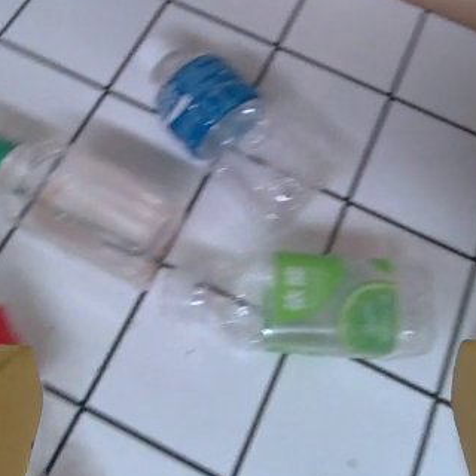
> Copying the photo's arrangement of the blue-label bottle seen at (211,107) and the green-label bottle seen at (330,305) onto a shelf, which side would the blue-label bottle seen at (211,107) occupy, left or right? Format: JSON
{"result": "left"}
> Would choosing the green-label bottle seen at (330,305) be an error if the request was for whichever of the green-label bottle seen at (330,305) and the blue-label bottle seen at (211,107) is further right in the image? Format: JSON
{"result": "no"}
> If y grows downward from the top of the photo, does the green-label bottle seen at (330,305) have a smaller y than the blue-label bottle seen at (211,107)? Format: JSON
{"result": "no"}
